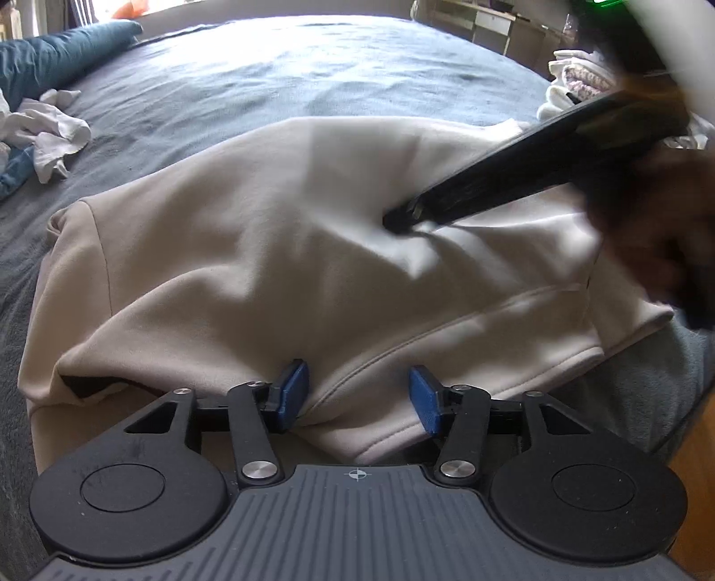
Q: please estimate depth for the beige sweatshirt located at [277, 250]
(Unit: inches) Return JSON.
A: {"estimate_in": 5.9}
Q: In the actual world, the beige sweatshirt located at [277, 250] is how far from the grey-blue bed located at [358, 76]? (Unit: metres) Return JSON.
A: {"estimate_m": 0.441}
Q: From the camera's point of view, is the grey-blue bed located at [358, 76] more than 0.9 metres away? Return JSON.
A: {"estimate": false}
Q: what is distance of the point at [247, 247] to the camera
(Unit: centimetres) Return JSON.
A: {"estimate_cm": 15.3}
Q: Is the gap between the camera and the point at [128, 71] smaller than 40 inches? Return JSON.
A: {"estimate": true}
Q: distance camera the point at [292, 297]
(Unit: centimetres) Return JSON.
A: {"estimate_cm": 14.6}
